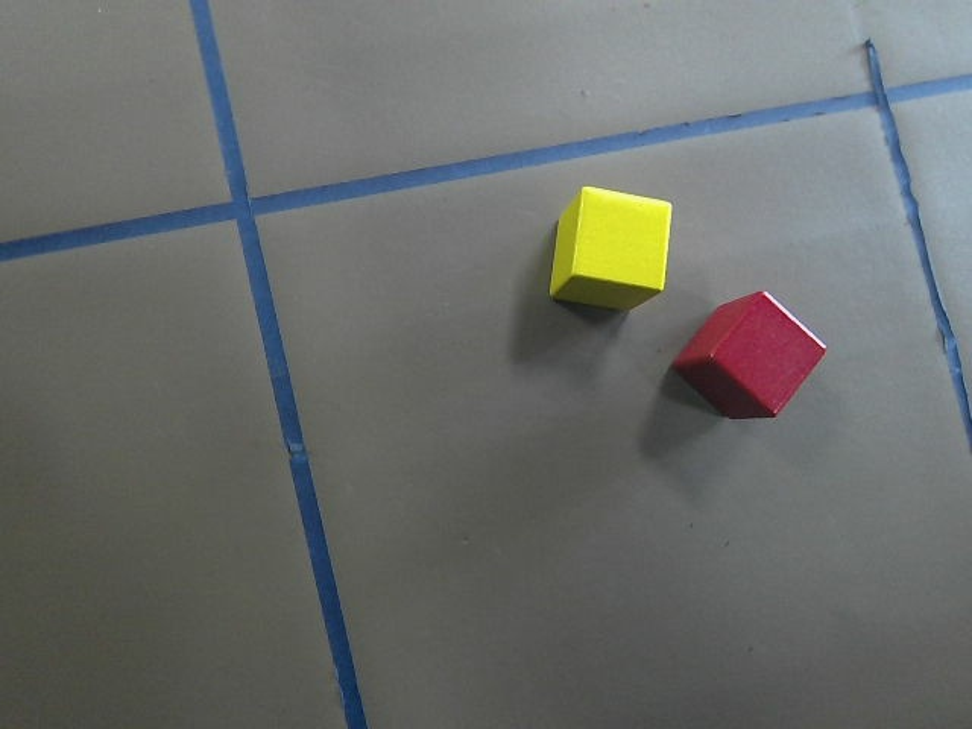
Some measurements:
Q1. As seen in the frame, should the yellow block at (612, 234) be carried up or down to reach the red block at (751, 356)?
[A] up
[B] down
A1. B

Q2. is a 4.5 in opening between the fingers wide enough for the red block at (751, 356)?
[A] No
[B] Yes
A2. B

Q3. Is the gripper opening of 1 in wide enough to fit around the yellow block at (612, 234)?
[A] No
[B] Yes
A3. A

